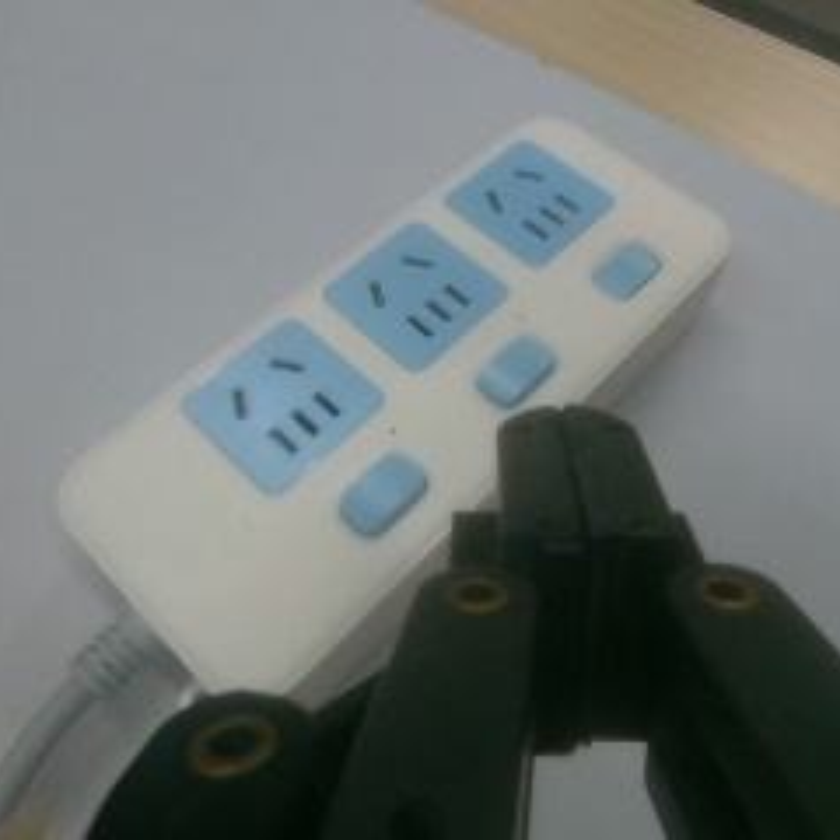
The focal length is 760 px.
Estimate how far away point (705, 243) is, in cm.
19.9
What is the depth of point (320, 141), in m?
0.252
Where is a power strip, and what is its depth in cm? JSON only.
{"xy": [264, 502], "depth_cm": 16.1}
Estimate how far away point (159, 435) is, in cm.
16.6
